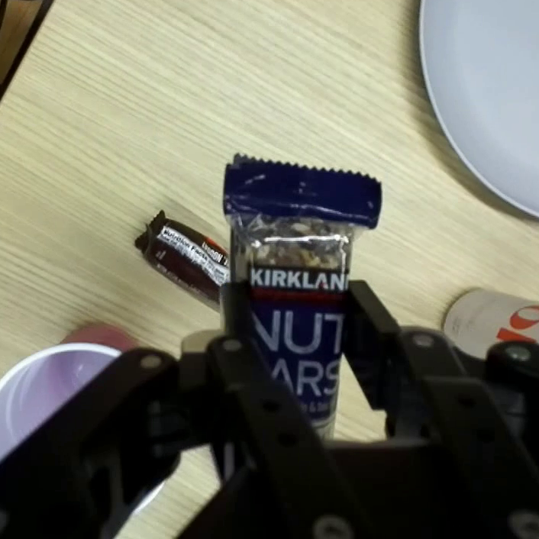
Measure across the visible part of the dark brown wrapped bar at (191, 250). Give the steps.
True size: about 3.6 cm
Endpoints: (172, 281), (203, 233)
Size in pixels = sqrt((203 - 172)^2 + (281 - 233)^2) = 57 px
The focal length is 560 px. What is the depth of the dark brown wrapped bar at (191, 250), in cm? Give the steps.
Distance = focal length * true size / size in pixels = 560 * 3.6 / 57 = 35.4 cm
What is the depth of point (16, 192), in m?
0.36
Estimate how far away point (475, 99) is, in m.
0.38
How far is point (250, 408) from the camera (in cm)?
9.6
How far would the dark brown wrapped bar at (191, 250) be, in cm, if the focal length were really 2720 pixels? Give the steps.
Distance = focal length * true size / size in pixels = 2720 * 3.6 / 57 = 171.8 cm
